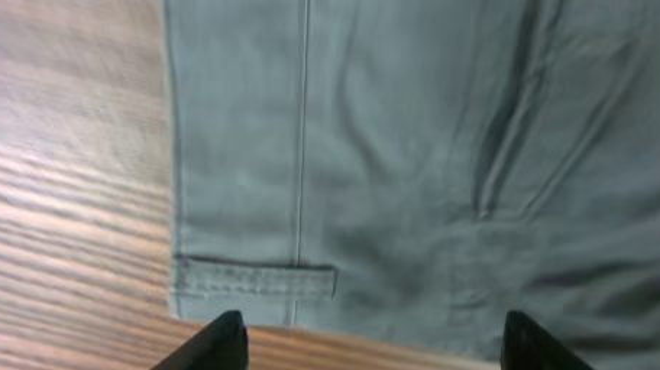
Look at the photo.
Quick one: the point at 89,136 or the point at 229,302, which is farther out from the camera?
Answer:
point at 229,302
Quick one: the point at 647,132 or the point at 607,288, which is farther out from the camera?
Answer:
point at 607,288
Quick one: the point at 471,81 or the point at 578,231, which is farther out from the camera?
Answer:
point at 578,231
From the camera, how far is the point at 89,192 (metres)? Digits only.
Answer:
0.178
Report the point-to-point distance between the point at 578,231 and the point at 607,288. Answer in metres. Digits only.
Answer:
0.034
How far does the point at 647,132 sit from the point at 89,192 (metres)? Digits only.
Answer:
0.205
